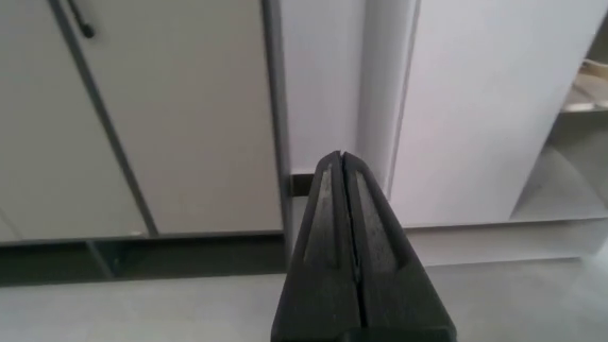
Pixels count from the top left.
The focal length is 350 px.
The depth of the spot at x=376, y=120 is 62 centimeters.
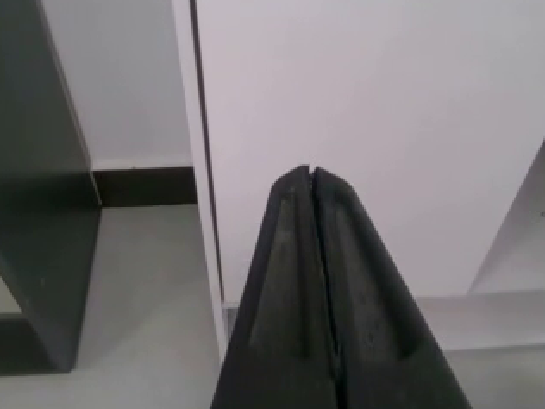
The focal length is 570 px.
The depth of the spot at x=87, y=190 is 73 centimeters.
